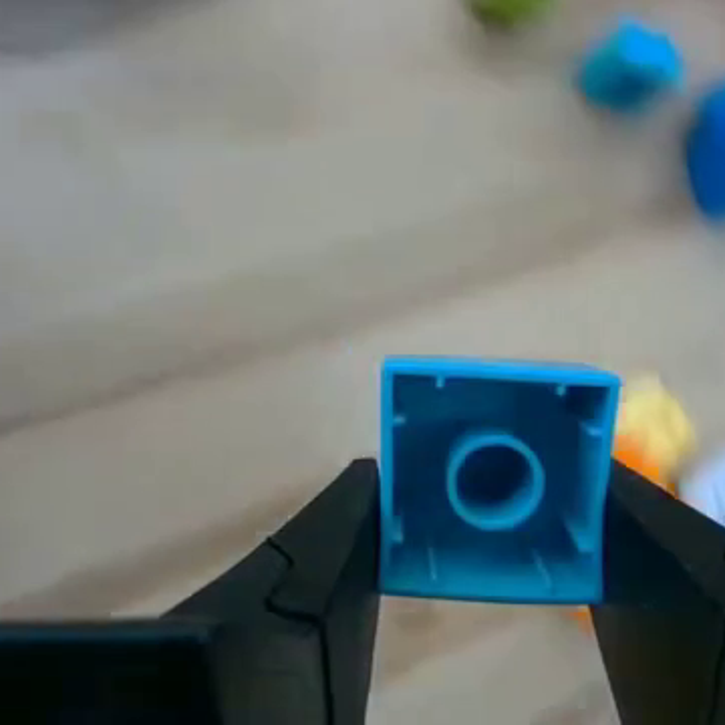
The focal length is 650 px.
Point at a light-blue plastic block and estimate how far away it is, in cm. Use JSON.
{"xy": [494, 423], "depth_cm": 9.8}
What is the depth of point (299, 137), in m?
0.26
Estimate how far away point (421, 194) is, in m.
0.28
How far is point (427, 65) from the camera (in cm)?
28.1
